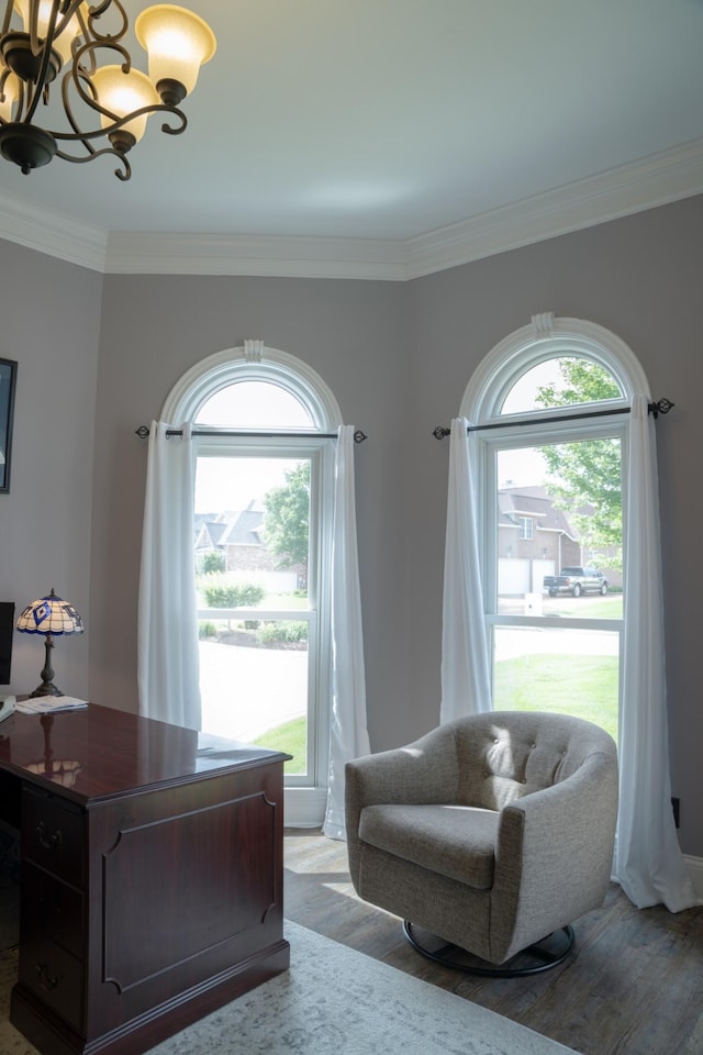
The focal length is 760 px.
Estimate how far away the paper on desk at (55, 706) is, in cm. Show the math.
Edge pixels: (15, 710), (87, 702)
Physical span ≈ 30.7 cm
Span in the image = sqrt((87 - 15)^2 + (710 - 702)^2) = 72 px
Distance from the camera = focal length * physical span / span in the image = 760 * 30.7 / 72 = 324.1 cm
